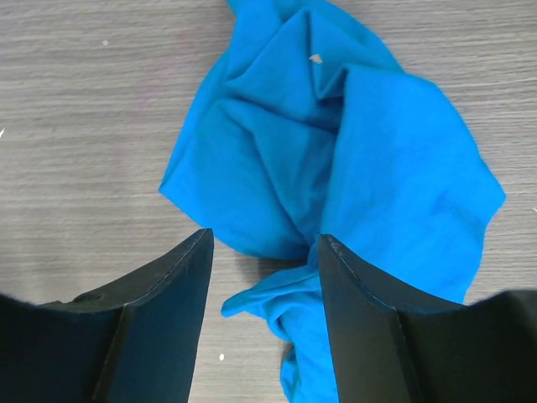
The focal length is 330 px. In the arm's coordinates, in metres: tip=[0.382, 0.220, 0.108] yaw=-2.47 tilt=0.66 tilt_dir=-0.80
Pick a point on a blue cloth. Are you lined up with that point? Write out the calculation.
Blue cloth: pixel (297, 149)
Going straight down, the gripper lands at: (272, 210)
Gap right in the image ≈ 0.015 m
Gap up in the image ≈ 0.038 m
Image right, in the arm's axes = (cos(yaw), sin(yaw)) = (cos(-2.47), sin(-2.47)) = (-0.783, -0.622)
Image up, in the arm's axes = (-sin(yaw), cos(yaw)) = (0.622, -0.783)
Move = gap right × image right + gap up × image up = 0.015 × (-0.783, -0.622) + 0.038 × (0.622, -0.783) = (0.012, -0.039) m
Goal = tip + move = (0.382, 0.220) + (0.012, -0.039) = (0.394, 0.181) m
Length of the move = √(0.012² + (-0.039)²) = 0.041 m
Lined up (within 0.02 m)? 0.041 ≥ 0.02, so no
